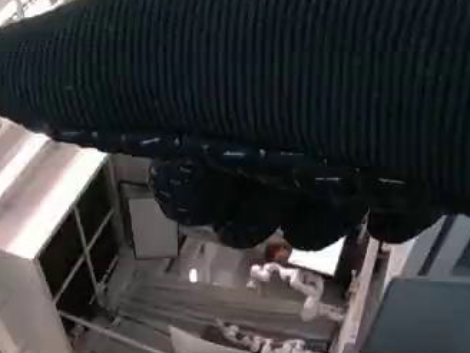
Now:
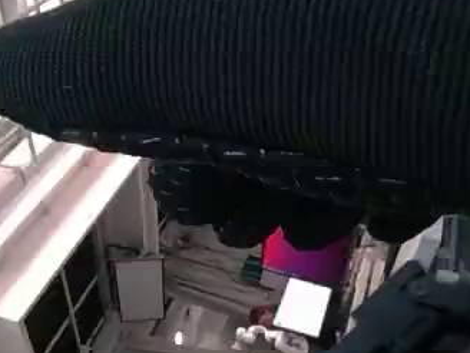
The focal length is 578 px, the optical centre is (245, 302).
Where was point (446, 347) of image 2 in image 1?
moved
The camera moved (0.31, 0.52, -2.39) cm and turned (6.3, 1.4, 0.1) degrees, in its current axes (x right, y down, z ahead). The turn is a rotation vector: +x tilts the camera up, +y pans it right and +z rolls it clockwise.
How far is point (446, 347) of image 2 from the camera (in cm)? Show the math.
In image 1: it moved, so can't triangulate
Depth ≈ 19.9 cm
